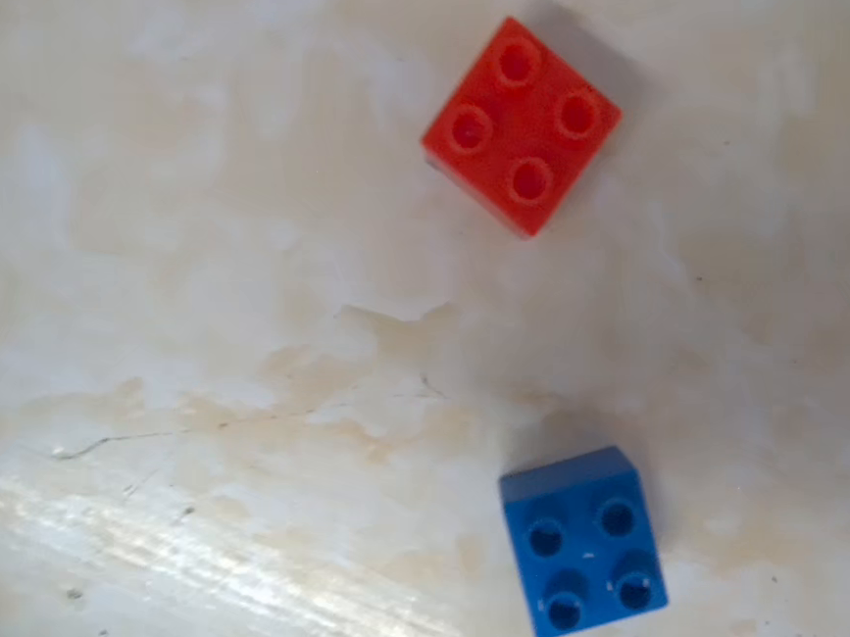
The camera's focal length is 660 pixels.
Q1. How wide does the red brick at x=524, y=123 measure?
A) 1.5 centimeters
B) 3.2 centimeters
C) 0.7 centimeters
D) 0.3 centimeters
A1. B

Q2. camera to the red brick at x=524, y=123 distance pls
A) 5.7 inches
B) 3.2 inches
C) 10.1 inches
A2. A

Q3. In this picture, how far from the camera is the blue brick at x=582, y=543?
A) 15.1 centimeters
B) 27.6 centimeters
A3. A

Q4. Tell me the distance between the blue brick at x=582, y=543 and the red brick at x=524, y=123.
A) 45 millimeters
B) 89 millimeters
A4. B

